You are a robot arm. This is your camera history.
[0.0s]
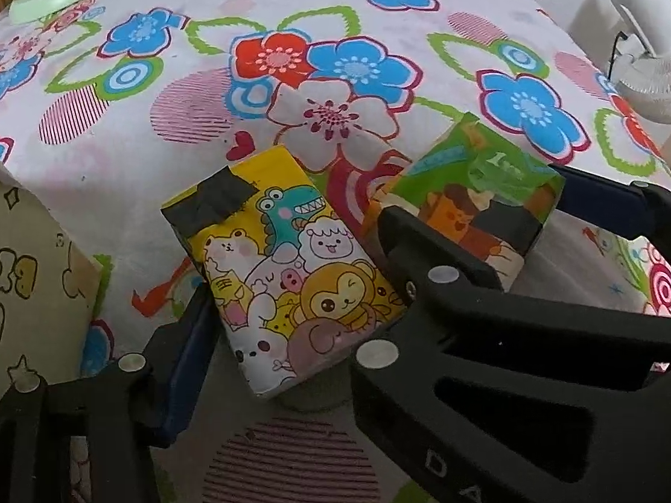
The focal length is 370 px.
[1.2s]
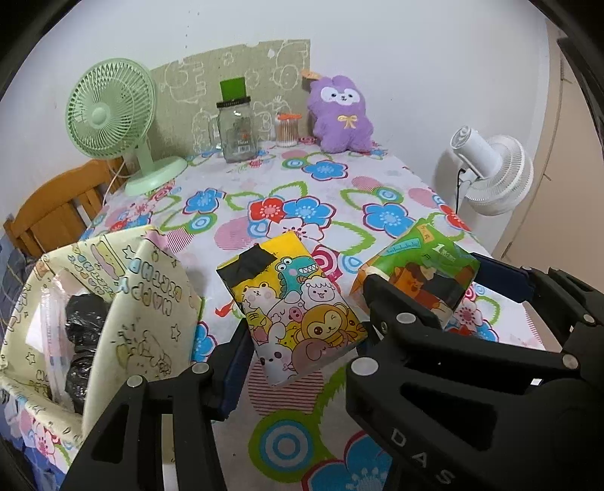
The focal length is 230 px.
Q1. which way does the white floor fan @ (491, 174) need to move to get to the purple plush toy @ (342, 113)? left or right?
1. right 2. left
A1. 2.

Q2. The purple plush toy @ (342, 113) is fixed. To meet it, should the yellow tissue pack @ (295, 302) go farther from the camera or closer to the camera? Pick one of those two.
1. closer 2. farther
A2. 2.

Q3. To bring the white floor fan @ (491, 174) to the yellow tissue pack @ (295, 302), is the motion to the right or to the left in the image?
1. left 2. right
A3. 1.

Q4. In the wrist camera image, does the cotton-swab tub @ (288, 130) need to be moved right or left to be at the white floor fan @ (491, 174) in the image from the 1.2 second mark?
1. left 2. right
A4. 2.

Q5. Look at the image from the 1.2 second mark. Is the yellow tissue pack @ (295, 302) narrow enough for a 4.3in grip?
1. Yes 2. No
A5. 1.

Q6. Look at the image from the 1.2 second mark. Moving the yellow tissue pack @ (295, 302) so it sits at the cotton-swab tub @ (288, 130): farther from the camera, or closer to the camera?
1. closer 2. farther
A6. 2.

